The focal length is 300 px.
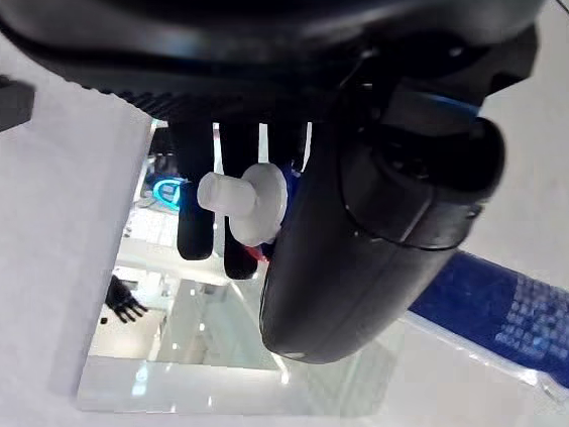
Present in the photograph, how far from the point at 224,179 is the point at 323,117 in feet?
0.187

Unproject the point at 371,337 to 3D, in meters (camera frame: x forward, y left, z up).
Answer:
(0.074, -0.021, -0.030)

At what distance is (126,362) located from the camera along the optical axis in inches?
18.56

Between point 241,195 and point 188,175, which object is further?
point 188,175

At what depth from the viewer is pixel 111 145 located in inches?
16.25

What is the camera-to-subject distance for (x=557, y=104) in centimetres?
65.7

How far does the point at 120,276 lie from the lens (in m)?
0.446

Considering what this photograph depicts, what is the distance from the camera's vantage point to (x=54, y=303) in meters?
0.422

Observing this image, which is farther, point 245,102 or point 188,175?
point 188,175

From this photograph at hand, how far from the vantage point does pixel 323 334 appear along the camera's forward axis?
72mm

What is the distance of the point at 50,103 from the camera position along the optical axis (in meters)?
0.383

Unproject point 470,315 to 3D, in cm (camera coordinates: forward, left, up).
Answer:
(9.6, -5.9, -3.3)

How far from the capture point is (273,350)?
87 millimetres

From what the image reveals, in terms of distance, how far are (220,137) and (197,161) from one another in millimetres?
13

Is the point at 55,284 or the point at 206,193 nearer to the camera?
the point at 206,193

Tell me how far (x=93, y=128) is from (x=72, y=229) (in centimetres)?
13.7

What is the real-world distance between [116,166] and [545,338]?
46.0 centimetres

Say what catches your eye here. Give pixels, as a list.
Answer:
- white cover (246, 199)
